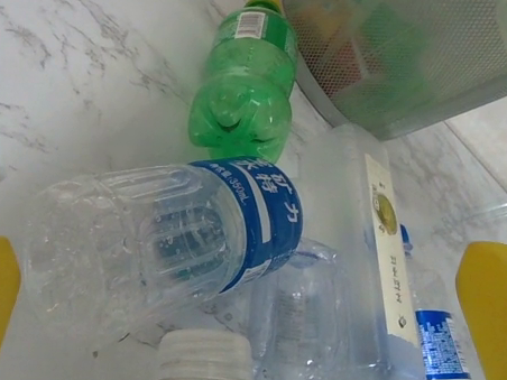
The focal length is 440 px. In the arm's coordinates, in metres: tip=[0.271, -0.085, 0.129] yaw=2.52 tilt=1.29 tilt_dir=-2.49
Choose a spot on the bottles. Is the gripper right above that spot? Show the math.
Bottles: at (169, 241)
Spot straight below the gripper: (12, 339)
Gap right in the image ≈ 0.023 m
Gap up in the image ≈ 0.029 m
Image right, in the arm's axes = (cos(yaw), sin(yaw)) = (cos(2.52), sin(2.52)) = (-0.813, 0.582)
Image up, in the arm's axes = (-sin(yaw), cos(yaw)) = (-0.582, -0.813)
Move = gap right * image right + gap up * image up = 0.023 * (-0.813, 0.582) + 0.029 * (-0.582, -0.813) = (-0.036, -0.010) m
Target = tip + move = (0.271, -0.085) + (-0.036, -0.010) = (0.235, -0.095) m
Length of the move = sqrt((-0.036)^2 + (-0.010)^2) = 0.037 m
Lined up (within 0.02 m)? 0.037 >= 0.02, so no
